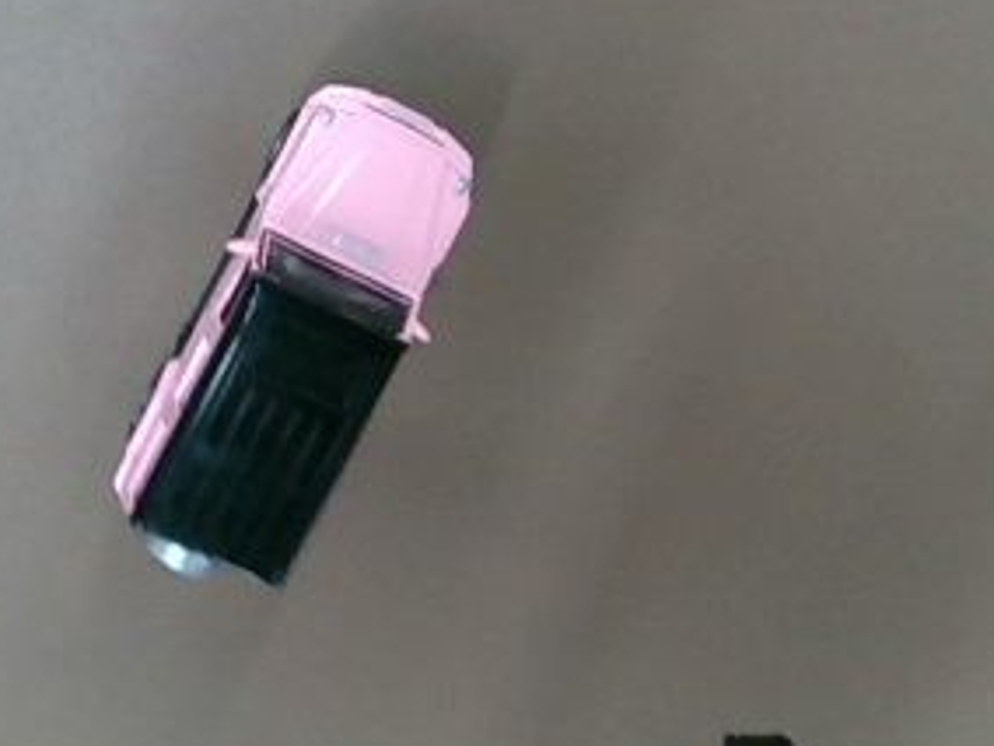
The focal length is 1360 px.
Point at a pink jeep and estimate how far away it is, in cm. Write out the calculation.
Pixel: (309, 313)
Edges: (206, 295), (384, 385)
Apparent span = √((384 − 206)² + (385 − 295)²) = 199 px
True span ≈ 5.2 cm
Depth = focal length × true span / apparent span = 1360 × 5.2 / 199 = 35.5 cm
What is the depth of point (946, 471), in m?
0.413
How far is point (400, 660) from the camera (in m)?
0.396
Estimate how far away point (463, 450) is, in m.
0.388
